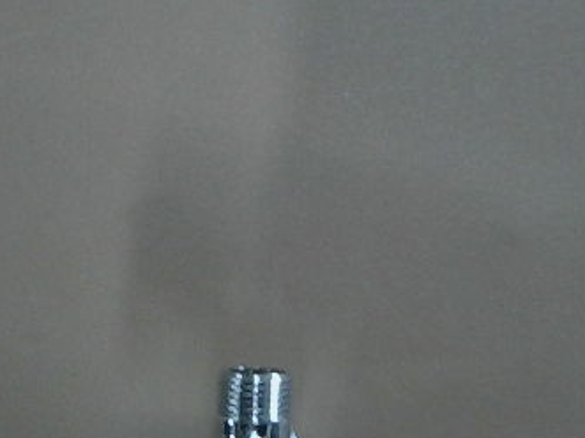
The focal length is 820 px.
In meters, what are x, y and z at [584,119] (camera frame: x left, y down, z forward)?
(-0.090, -0.031, 0.251)

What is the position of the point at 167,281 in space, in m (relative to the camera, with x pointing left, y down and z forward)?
(0.040, 0.020, 0.260)

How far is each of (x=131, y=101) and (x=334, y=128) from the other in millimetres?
66

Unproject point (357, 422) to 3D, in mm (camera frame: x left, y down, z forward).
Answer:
(-21, 64, 253)

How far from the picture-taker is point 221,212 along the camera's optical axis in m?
0.26

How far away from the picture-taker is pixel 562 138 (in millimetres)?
251

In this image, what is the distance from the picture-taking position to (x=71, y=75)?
26.6 centimetres

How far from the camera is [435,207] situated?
0.25 meters

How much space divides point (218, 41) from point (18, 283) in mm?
101

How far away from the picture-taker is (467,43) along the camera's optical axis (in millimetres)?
255

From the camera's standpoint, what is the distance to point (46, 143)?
26.6cm

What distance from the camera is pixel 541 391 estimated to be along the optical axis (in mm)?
249

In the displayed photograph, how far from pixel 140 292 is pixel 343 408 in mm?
74

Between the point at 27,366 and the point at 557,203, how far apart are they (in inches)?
6.92

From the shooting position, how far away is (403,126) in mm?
256

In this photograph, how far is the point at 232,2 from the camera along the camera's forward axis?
0.859ft

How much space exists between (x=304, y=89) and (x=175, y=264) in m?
0.07

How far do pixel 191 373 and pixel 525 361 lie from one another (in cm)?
10.5
